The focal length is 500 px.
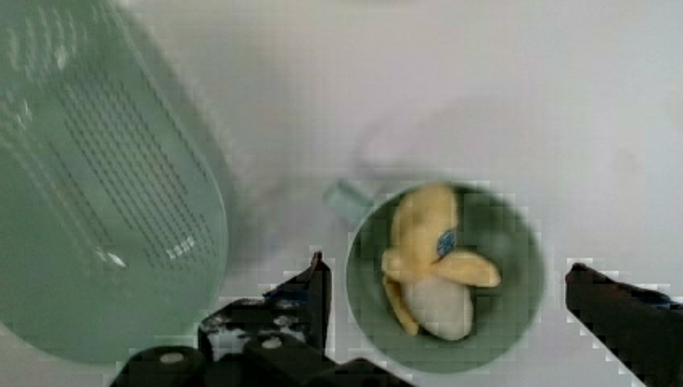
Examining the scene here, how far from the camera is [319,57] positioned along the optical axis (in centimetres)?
34.5

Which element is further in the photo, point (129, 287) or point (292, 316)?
point (129, 287)

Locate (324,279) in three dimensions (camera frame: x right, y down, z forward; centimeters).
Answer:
(-0.7, 2.7, 14.7)

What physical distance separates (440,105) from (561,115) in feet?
0.268

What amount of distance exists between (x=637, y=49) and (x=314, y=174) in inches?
9.03

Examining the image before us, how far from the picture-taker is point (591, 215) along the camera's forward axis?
0.343 meters

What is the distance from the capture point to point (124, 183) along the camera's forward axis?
1.121 ft

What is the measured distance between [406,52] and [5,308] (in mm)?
314

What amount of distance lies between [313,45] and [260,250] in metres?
0.147

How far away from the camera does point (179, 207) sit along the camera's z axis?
34.4 cm

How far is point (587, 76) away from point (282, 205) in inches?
8.84

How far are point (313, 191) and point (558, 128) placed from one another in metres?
0.174

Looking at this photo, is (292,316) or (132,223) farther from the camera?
(132,223)

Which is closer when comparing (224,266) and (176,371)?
(176,371)

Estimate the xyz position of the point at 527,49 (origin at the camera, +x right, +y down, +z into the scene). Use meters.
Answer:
(0.122, -0.095, 0.341)

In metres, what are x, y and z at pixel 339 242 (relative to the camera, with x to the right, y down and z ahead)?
(-0.007, 0.038, 0.348)

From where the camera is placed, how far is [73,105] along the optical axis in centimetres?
33.6

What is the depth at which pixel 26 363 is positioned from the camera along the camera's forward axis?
33.8cm

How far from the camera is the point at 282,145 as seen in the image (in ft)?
1.140

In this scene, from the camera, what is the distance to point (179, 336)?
0.339 m

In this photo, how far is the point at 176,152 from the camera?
13.56 inches
